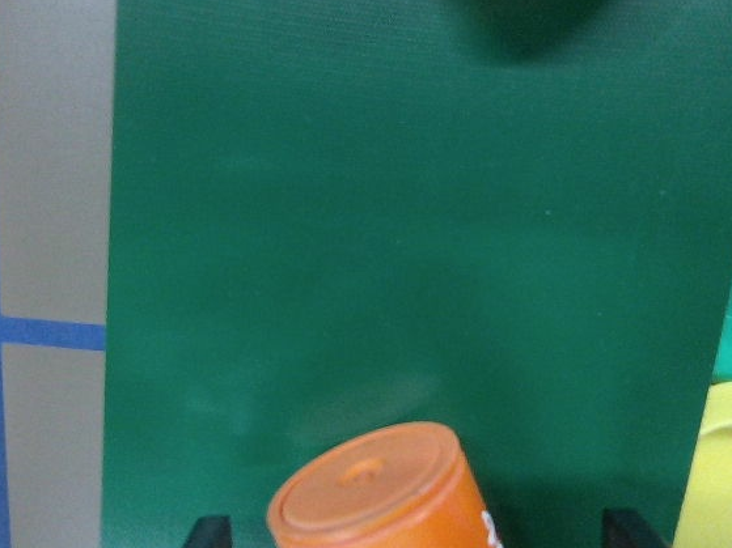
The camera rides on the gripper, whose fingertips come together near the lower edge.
How far is the orange cylinder at (384, 530) from my fingertips? [cm] A rough figure will do. Say it as you would aloud.
=> Four centimetres
